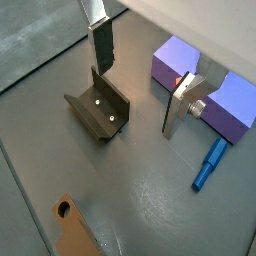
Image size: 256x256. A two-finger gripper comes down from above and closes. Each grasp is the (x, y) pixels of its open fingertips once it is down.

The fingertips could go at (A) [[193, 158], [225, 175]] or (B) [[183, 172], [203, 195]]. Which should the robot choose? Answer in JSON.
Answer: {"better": "A", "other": "off_balance"}

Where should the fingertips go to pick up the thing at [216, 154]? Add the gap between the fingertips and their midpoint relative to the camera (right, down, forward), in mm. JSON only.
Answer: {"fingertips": [[198, 155], [218, 175]], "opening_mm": 44, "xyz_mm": [164, 56, 306]}

